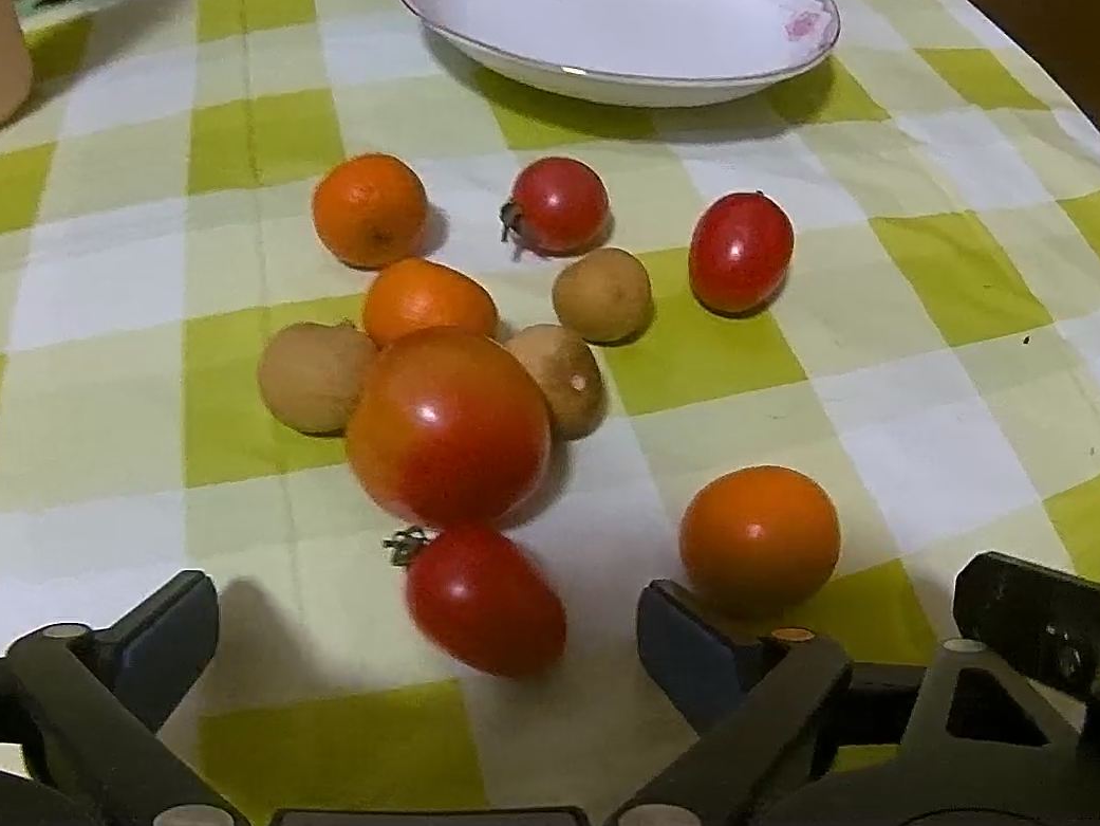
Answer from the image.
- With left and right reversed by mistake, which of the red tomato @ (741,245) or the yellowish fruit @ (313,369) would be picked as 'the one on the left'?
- The red tomato
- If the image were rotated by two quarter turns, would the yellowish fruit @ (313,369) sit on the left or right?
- Right
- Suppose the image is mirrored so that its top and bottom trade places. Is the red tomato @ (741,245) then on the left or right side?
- Right
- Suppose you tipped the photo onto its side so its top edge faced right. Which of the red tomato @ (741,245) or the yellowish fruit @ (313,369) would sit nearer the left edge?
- The yellowish fruit
